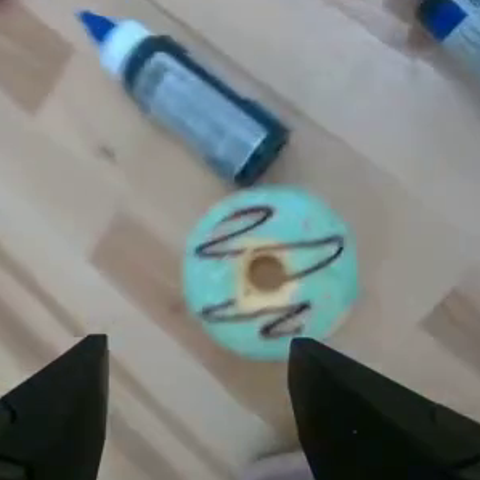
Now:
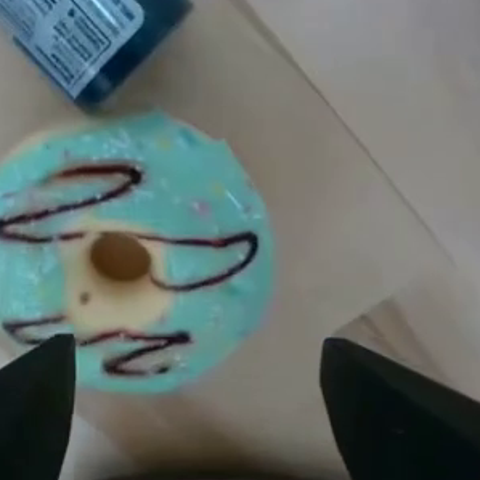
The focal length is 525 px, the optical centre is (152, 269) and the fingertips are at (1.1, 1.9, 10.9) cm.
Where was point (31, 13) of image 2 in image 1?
[214, 142]
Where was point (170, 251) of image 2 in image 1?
[292, 253]
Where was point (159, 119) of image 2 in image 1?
[282, 186]
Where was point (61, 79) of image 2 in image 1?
[228, 170]
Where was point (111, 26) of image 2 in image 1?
[249, 141]
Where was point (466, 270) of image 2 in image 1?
out of view
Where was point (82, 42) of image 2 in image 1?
[237, 150]
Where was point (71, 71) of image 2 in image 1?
[233, 164]
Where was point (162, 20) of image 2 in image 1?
[274, 137]
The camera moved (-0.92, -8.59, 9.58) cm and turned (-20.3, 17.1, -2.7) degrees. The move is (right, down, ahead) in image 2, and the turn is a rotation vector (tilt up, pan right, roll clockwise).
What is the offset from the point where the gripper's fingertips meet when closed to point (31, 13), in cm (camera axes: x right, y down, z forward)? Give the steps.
In image 1: (214, 142)
Lens distortion: small
Corrected for the turn = (214, 142) rotated by (20.3, -17.1, 2.7) degrees = (63, -87)
Parallax in y = -87 − 13 = -100 px
Pixels from centre = -87 − 269 = -356 px
Depth = (focal length × move down − pixels from centre × move ahead) / parallax = (525 × (-8.59) − (-356) × 9.58) / (-100) = (-4509.75 − (-3410.48)) / (-100) = -1099.27 / (-100) = 11.0 cm
Right of the camera = (x − centre x) × depth / focal length = (31 − 152) × 11.0 / 525 = -2.5 cm
Down from the camera = (y − centre y) × depth / focal length = (13 − 269) × 11.0 / 525 = -5.4 cm
From the fingertips = (right, down, depth) − fingertips = (-2.5, -5.4, 11.0) − (1.1, 1.9, 10.9) = (-3.6, -7.3, 0.1) cm
Between the fingers? no
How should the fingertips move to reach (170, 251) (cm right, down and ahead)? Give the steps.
In image 1: (292, 253)
Lens distortion: small
Corrected for the turn = (292, 253) rotated by (20.3, -17.1, 2.7) degrees = (140, 63)
Parallax in y = 63 − 251 = -188 px
Pixels from centre = 63 − 269 = -206 px
Depth = (focal length × move down − pixels from centre × move ahead) / parallax = (525 × (-8.59) − (-206) × 9.58) / (-188) = (-4509.75 − (-1973.48)) / (-188) = -2536.27 / (-188) = 13.5 cm
Right of the camera = (x − centre x) × depth / focal length = (170 − 152) × 13.5 / 525 = 0.5 cm
Down from the camera = (y − centre y) × depth / focal length = (251 − 269) × 13.5 / 525 = -0.5 cm
From the fingertips = (right, down, depth) − fingertips = (0.5, -0.5, 13.5) − (1.1, 1.9, 10.9) = (-0.6, -2.4, 2.6) cm
Between the fingers? no
